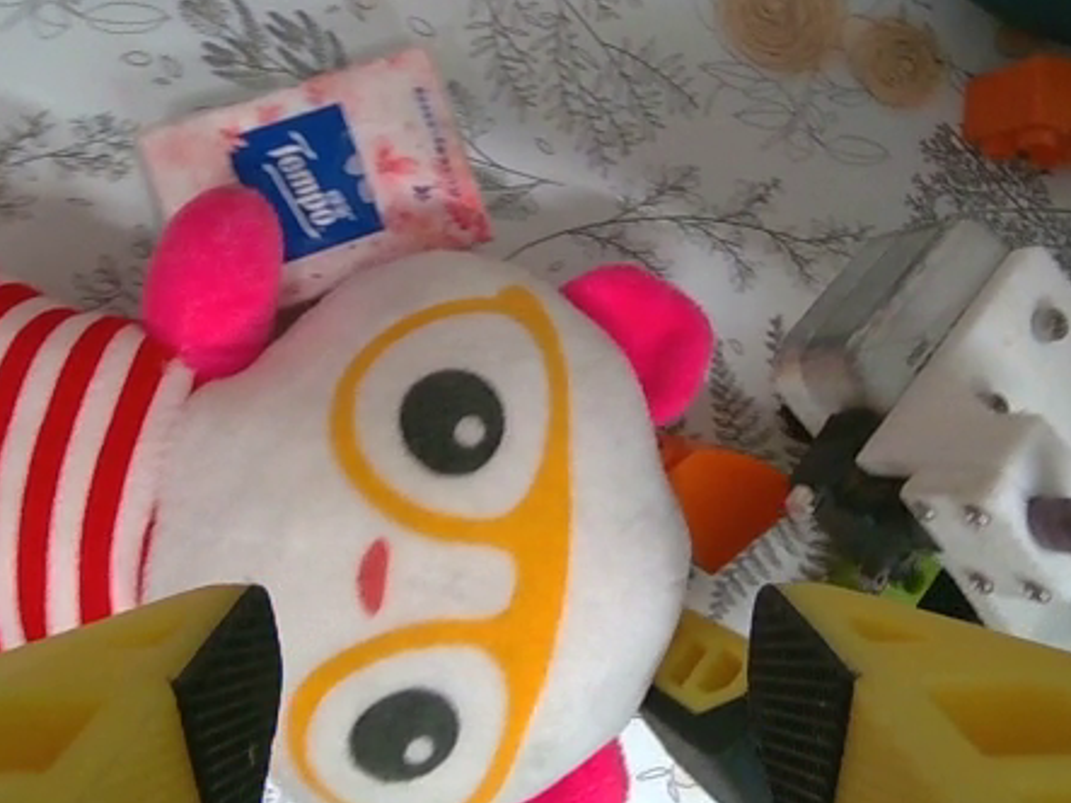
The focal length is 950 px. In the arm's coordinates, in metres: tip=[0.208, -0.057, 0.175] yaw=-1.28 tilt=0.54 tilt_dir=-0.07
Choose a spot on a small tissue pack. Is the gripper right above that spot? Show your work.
Small tissue pack: at (315, 180)
Spot straight below the gripper: (420, 493)
Error right in the image ≈ -0.019 m
Error up in the image ≈ 0.066 m
Image right, in the arm's axes = (cos(yaw), sin(yaw)) = (cos(-1.28), sin(-1.28)) = (0.287, -0.958)
Image up, in the arm's axes = (-sin(yaw), cos(yaw)) = (0.958, 0.287)
Move = error right · image right + error up · image up = -0.019 · (0.287, -0.958) + 0.066 · (0.958, 0.287) = (0.058, 0.037) m
Target = tip + move = (0.208, -0.057) + (0.058, 0.037) = (0.266, -0.020) m
Distance to move = √(0.058² + 0.037²) = 0.069 m
Lined up (within 0.02 m)? 0.069 ≥ 0.02, so no
